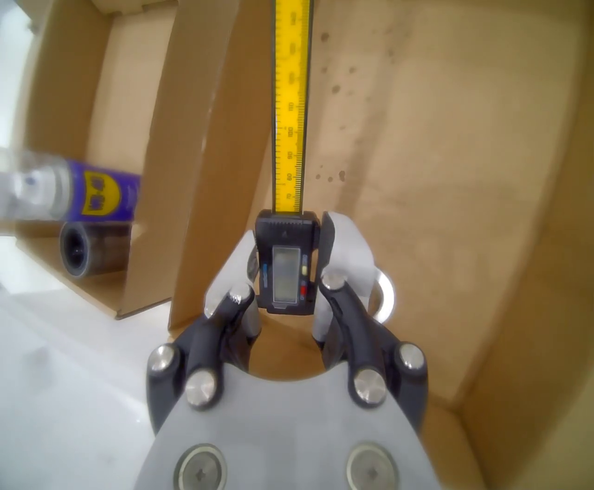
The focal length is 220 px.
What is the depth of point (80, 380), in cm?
27.9
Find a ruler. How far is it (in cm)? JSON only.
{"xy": [291, 46], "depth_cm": 8.2}
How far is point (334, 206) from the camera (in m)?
0.172
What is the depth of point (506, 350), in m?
0.125
